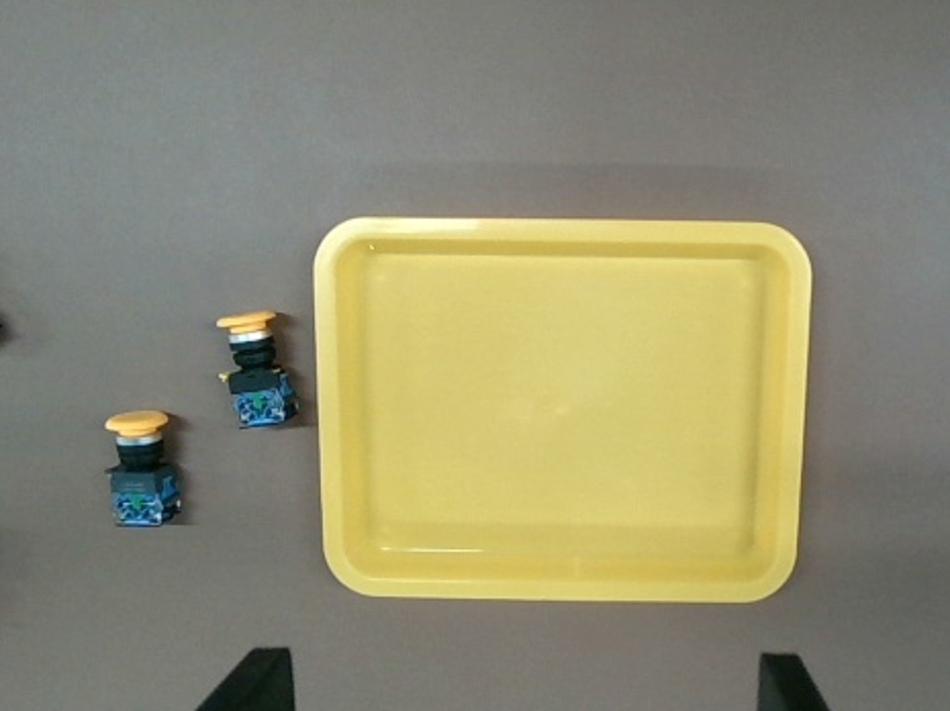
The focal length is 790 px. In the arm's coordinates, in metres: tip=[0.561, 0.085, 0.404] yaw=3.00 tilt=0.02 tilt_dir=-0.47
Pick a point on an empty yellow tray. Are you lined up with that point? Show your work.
Empty yellow tray: at (562, 403)
Going straight down, the gripper lands at: (578, 406)
Offset right in the image ≈ -0.011 m
Offset up in the image ≈ 0.002 m
Image right, in the arm's axes = (cos(yaw), sin(yaw)) = (cos(3.00), sin(3.00)) = (-0.990, 0.141)
Image up, in the arm's axes = (-sin(yaw), cos(yaw)) = (-0.141, -0.990)
Move = offset right · image right + offset up · image up = -0.011 · (-0.990, 0.141) + 0.002 · (-0.141, -0.990) = (0.011, -0.004) m
Goal = tip + move = (0.561, 0.085) + (0.011, -0.004) = (0.572, 0.081) m
Length of the move = √(0.011² + (-0.004)²) = 0.012 m
Lined up (within 0.02 m)? 0.012 < 0.02, so yes
